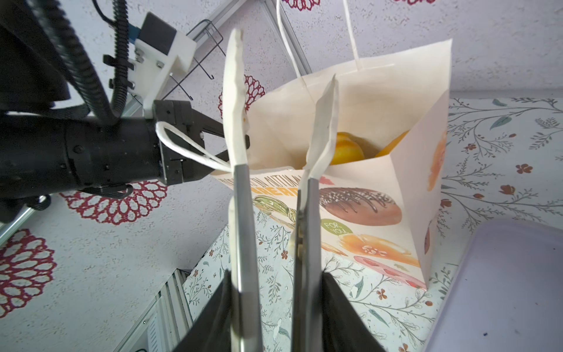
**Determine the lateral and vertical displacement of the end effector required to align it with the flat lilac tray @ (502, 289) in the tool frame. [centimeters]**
right: 26.8 / down: 13.7

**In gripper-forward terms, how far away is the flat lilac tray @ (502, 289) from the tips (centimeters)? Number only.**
8.6

